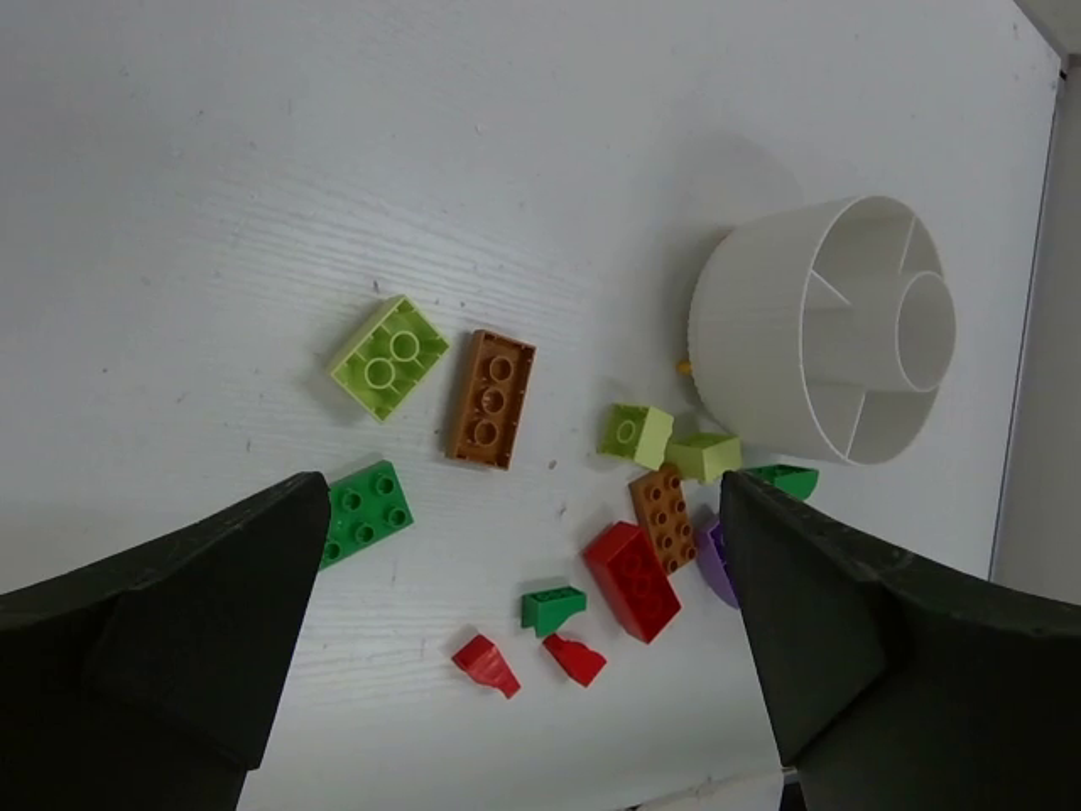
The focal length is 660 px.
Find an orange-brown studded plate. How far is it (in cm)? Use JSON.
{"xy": [500, 362], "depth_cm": 32.8}
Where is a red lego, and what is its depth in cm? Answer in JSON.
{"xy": [620, 558], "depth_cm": 36.6}
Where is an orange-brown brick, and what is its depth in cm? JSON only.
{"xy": [659, 490], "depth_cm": 38.6}
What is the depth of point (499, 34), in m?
0.322
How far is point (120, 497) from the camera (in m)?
0.248
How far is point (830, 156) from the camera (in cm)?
47.5
